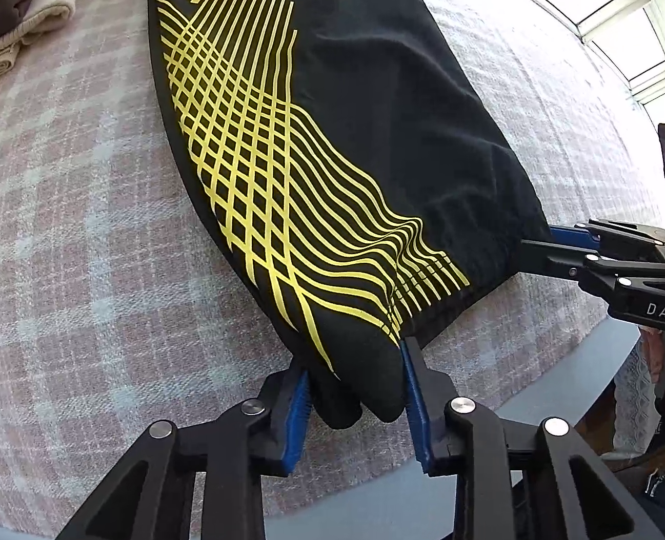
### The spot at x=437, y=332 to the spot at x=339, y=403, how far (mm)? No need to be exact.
About 71 mm

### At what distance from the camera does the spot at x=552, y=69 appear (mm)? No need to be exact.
About 321 mm

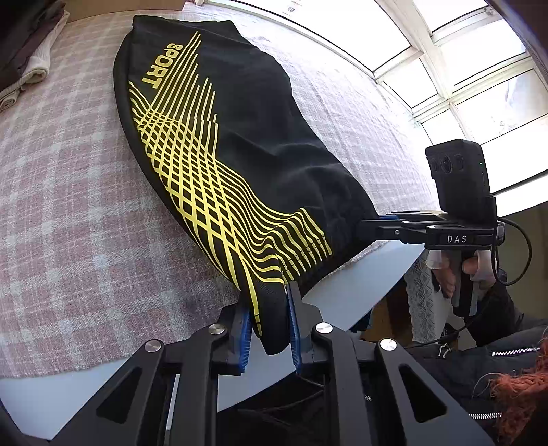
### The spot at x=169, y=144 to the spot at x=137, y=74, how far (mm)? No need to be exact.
About 84 mm

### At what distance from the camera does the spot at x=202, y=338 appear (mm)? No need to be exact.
About 66 mm

